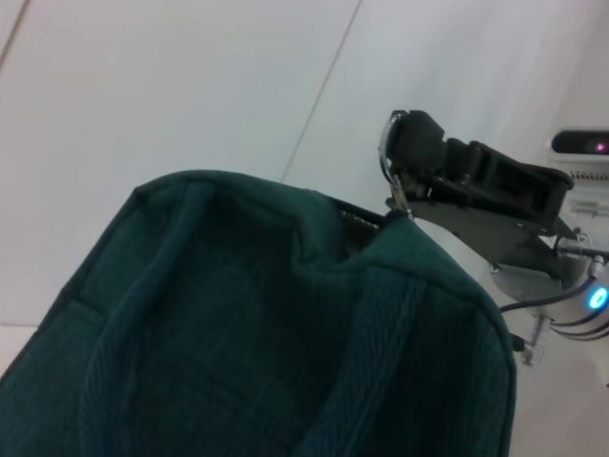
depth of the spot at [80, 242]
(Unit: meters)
About 0.532 meters
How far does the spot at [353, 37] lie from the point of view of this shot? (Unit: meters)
About 0.742 meters
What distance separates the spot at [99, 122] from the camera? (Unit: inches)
About 19.6 inches
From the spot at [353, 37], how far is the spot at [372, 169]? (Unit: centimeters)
About 22.4 centimeters
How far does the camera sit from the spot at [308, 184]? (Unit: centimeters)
About 78.3 centimeters
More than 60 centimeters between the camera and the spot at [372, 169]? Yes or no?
Yes
